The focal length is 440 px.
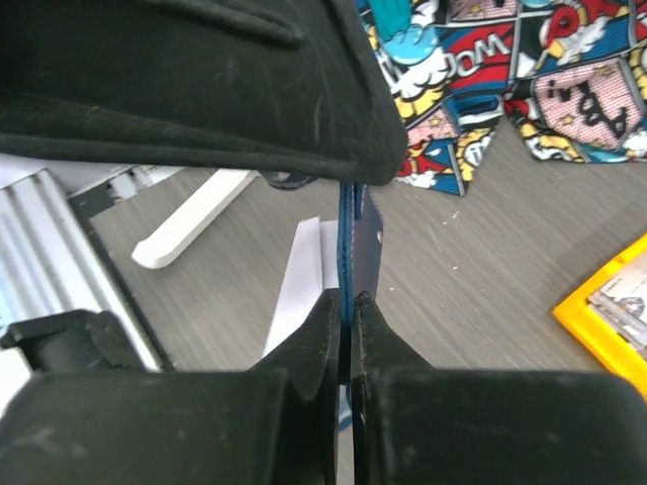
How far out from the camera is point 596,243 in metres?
0.465

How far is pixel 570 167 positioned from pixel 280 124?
0.542 metres

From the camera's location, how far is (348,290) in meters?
0.127

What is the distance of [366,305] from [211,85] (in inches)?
2.96

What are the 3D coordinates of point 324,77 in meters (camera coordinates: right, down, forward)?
(0.000, -0.029, 0.076)

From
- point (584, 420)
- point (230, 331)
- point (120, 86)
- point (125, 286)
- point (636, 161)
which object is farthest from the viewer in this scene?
point (636, 161)

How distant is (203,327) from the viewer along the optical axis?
17.23 inches

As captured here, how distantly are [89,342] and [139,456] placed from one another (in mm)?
310

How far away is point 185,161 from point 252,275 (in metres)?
0.399

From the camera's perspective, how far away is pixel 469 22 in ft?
1.766

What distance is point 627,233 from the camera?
1.539 feet

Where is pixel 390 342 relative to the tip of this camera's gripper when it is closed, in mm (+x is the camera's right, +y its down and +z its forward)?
(7, 2, -54)

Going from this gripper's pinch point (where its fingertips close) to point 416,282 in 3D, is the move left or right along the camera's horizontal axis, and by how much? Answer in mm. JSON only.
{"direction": "right", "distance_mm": 90}

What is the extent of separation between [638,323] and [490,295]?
13.6cm

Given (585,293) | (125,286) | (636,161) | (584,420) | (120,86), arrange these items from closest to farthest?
(584,420)
(120,86)
(585,293)
(125,286)
(636,161)

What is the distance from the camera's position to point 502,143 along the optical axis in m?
0.534

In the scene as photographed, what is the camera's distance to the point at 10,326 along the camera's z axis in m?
0.285

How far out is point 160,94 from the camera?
0.067 meters

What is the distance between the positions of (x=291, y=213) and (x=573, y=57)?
1.216 feet

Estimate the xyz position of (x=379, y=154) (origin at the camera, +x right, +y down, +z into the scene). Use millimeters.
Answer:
(11, -17, 86)

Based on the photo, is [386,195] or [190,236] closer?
[190,236]

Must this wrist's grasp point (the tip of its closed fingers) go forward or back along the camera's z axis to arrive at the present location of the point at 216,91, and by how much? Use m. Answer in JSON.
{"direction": "back", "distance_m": 0.079}

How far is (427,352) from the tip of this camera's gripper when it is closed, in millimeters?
297

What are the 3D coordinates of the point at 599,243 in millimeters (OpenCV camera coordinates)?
(309, 1, 465)

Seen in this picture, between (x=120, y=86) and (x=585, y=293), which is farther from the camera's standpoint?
(x=585, y=293)

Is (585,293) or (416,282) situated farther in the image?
(416,282)

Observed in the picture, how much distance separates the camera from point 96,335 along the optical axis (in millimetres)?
307
